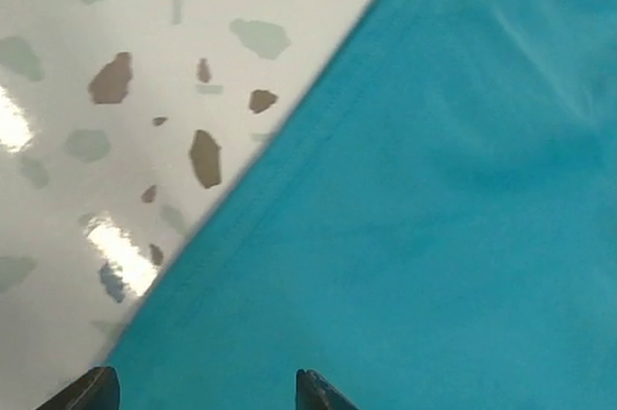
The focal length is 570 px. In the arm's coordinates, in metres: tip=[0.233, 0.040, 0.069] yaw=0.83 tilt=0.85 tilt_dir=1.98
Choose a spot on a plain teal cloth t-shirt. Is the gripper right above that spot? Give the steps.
Plain teal cloth t-shirt: at (455, 238)
Spot straight below the gripper: (140, 342)
Gap right in the image ≈ 0.150 m
Gap up in the image ≈ 0.039 m
Image right, in the arm's axes = (cos(yaw), sin(yaw)) = (cos(0.83), sin(0.83)) = (0.675, 0.738)
Image up, in the arm's axes = (-sin(yaw), cos(yaw)) = (-0.738, 0.675)
Move = gap right · image right + gap up · image up = 0.150 · (0.675, 0.738) + 0.039 · (-0.738, 0.675) = (0.072, 0.137) m
New position = tip + move = (0.233, 0.040) + (0.072, 0.137) = (0.305, 0.177) m
Distance to move = √(0.072² + 0.137²) = 0.155 m
Lined up (within 0.02 m)? 0.155 ≥ 0.02, so no
